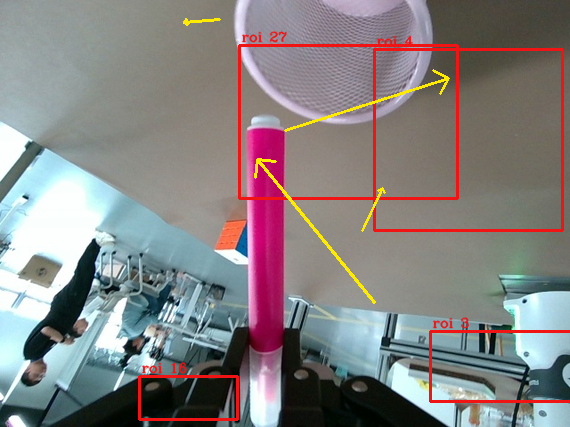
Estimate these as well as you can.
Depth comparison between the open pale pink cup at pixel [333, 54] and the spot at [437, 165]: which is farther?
The spot at [437, 165]
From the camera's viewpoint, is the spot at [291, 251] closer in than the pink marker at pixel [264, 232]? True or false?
False
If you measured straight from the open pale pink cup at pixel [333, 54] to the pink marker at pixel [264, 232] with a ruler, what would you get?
14.1 cm
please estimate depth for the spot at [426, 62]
15.2 cm
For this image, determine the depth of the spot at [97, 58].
34.9 cm
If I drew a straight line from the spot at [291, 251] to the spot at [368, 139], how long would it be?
39.9 cm
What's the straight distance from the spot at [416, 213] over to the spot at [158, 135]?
35.0 cm
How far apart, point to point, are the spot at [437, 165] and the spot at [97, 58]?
36.3 cm
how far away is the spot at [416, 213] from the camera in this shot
44.1 cm
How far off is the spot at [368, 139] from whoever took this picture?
34.5 cm
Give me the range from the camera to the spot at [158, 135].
45.0 cm
